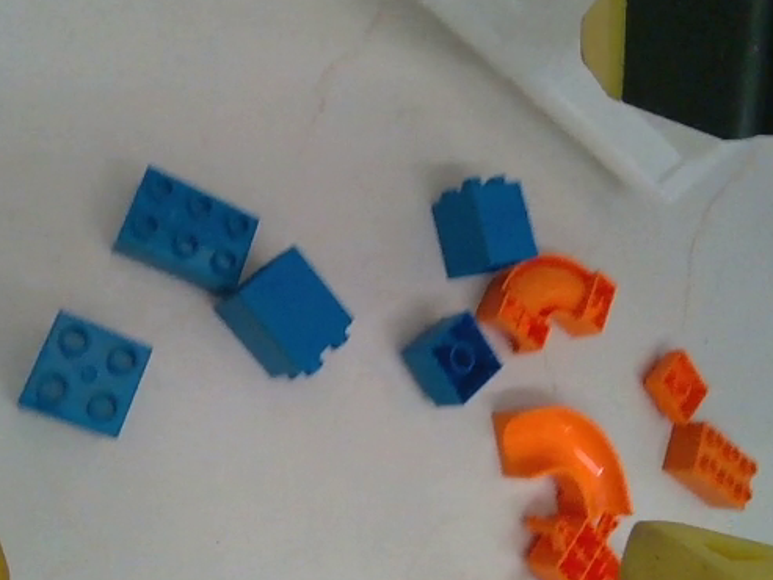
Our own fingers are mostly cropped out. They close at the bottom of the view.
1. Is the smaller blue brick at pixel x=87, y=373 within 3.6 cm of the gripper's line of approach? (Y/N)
N.
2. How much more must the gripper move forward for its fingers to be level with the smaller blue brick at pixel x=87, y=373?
9.6 cm.
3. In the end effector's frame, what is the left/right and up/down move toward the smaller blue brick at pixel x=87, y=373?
Left by 6.9 cm, then down by 2.4 cm.
